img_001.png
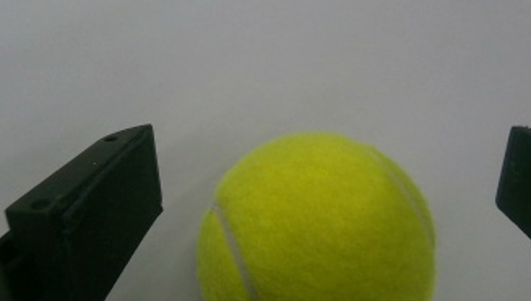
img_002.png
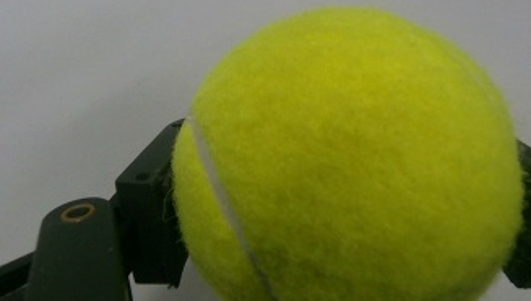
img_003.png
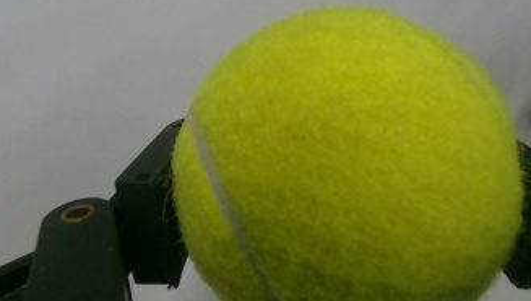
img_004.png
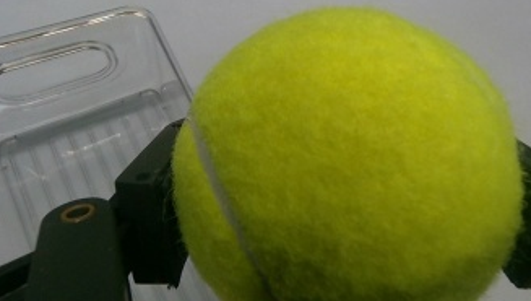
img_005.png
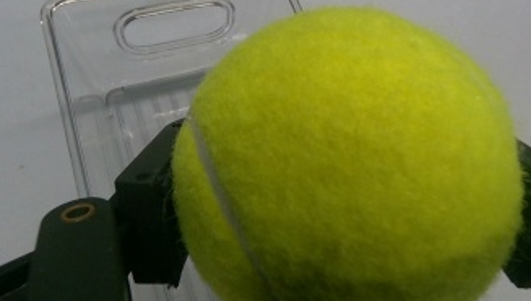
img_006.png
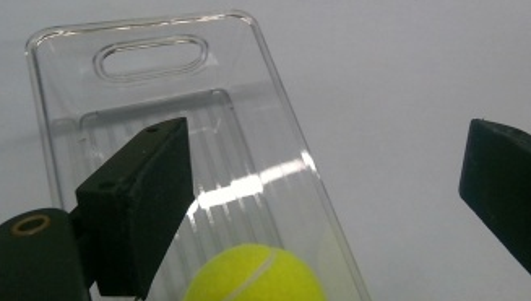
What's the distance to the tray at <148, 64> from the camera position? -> 21.0 cm
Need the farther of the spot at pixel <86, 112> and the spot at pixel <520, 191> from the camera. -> the spot at pixel <86, 112>
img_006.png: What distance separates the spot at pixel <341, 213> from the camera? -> 23.4 cm
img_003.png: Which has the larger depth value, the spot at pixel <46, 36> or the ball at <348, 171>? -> the spot at pixel <46, 36>
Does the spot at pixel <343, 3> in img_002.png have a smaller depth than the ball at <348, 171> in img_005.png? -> no
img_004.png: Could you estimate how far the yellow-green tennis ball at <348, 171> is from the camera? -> 5.3 cm
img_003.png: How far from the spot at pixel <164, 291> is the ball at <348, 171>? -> 16.5 cm
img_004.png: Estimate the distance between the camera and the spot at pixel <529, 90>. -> 28.7 cm
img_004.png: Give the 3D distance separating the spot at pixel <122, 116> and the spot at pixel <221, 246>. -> 18.8 cm
